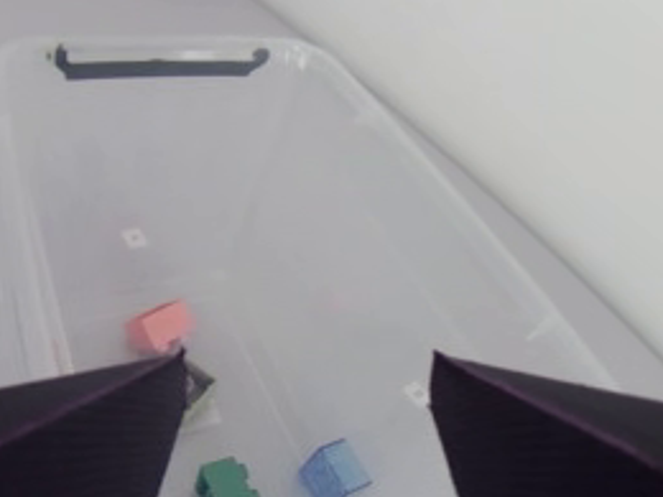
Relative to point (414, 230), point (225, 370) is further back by 7.4cm.
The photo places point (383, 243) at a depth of 30.5cm.
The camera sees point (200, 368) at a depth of 35.5cm.
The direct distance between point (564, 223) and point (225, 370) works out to 39.5cm.
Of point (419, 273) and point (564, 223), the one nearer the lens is point (419, 273).
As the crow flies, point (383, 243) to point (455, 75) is 39.0cm.
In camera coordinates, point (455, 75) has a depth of 62.5cm.
